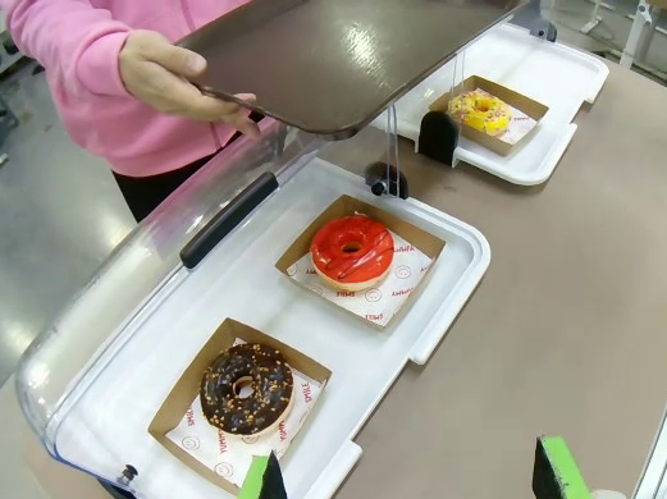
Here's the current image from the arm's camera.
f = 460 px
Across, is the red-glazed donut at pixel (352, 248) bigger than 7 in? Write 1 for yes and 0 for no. 0
